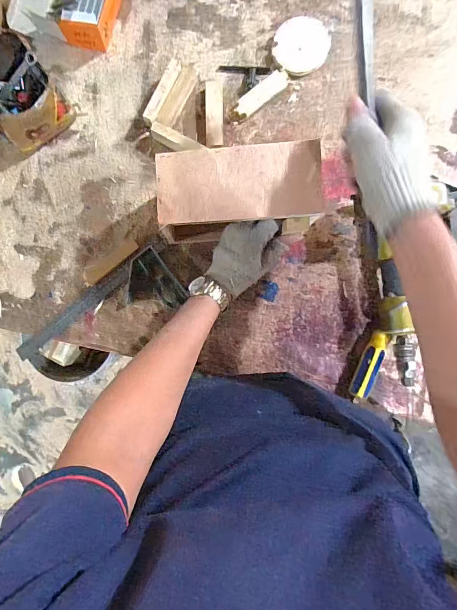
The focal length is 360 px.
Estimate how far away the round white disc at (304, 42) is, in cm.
52.8
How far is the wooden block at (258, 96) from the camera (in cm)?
53.7
